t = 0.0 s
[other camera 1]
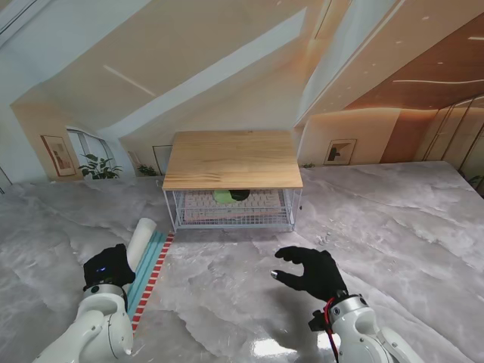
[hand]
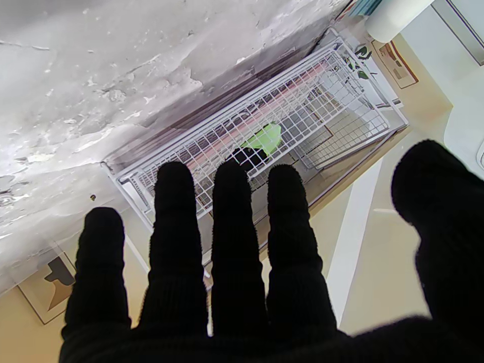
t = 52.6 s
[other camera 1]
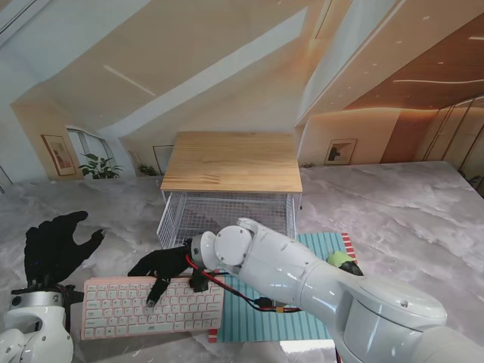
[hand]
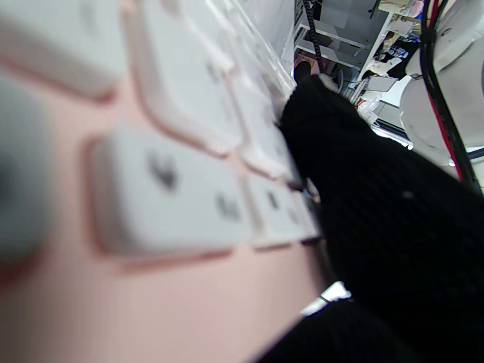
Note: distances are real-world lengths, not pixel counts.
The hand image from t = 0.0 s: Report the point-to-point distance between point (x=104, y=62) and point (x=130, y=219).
42.9 centimeters
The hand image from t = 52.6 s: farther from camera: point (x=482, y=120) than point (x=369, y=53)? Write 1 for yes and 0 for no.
0
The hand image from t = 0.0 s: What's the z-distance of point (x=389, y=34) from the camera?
41.2 centimeters
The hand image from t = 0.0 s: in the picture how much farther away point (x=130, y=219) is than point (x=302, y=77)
18.1 centimeters
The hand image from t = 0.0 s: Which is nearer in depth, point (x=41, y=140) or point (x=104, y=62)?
Point (x=104, y=62)
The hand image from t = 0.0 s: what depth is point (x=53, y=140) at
20.5 centimeters
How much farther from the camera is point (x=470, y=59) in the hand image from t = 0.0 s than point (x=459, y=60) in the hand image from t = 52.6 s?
54.3 centimeters
